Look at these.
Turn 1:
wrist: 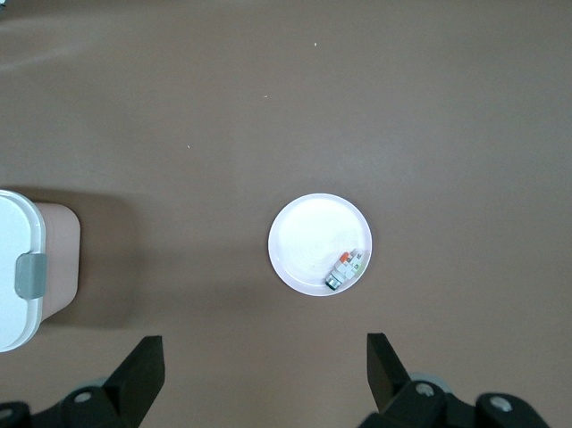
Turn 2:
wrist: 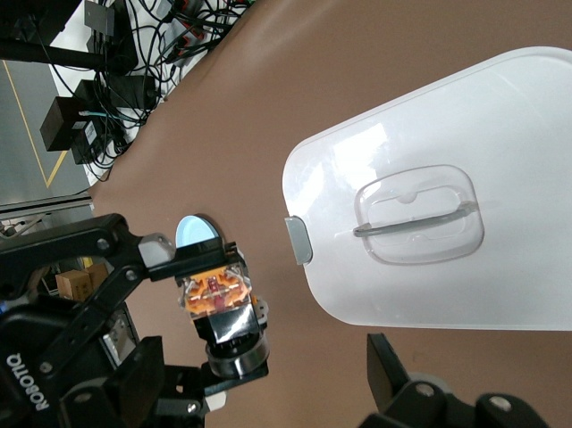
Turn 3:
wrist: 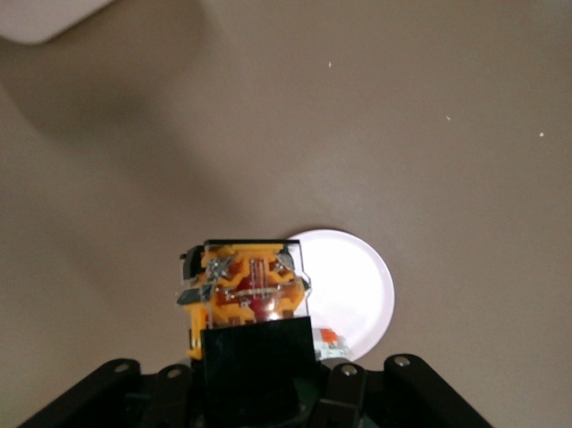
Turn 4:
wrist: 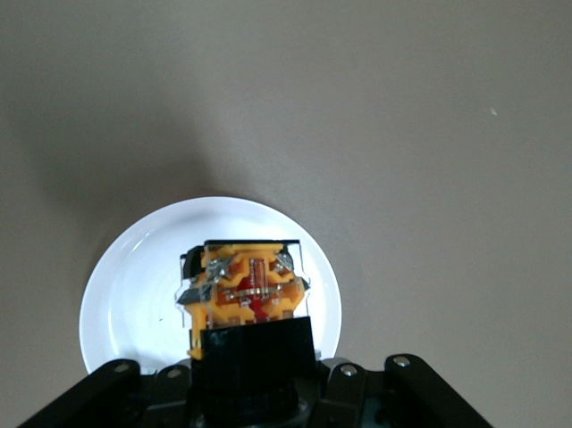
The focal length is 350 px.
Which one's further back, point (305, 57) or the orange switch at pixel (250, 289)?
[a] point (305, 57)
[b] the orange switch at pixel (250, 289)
[a]
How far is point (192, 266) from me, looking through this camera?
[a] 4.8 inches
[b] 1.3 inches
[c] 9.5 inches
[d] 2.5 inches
[a]
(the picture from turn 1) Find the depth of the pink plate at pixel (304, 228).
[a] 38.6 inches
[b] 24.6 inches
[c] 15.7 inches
[b]
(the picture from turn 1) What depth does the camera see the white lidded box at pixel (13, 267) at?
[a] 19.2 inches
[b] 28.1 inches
[a]
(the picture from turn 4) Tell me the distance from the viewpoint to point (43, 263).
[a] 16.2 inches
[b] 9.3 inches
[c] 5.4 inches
[b]
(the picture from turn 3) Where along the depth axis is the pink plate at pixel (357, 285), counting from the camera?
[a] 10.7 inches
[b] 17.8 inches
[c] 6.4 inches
[b]
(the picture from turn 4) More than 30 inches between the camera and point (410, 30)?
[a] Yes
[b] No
[b]
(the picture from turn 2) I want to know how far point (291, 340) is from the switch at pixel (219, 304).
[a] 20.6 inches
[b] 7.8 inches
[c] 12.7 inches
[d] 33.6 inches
[a]
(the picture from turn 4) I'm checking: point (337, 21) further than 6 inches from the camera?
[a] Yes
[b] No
[a]
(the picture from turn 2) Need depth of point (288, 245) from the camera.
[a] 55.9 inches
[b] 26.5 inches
[b]
